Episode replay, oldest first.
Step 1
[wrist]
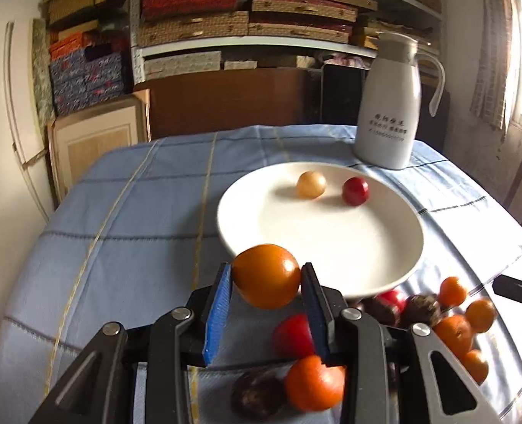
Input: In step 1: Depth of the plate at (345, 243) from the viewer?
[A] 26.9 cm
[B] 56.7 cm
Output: [A]
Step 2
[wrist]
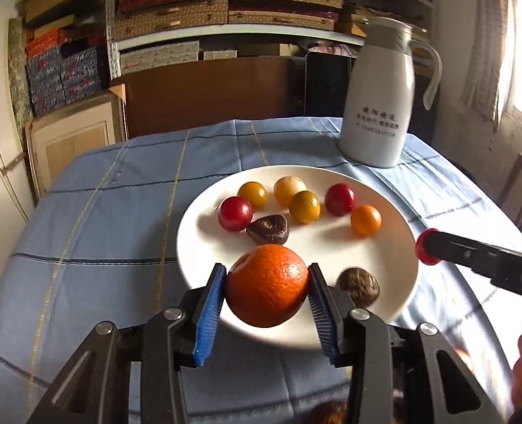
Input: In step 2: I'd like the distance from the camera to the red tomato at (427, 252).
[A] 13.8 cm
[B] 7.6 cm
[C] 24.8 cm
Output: [A]
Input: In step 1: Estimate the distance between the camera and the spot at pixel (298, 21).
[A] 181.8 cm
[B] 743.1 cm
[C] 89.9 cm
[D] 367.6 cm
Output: [C]
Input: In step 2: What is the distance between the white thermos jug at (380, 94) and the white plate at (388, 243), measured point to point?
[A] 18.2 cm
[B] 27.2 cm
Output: [B]
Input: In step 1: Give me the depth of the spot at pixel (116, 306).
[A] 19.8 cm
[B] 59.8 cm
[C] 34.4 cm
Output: [A]
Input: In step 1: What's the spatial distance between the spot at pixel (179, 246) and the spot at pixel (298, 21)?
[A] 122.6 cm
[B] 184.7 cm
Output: [A]
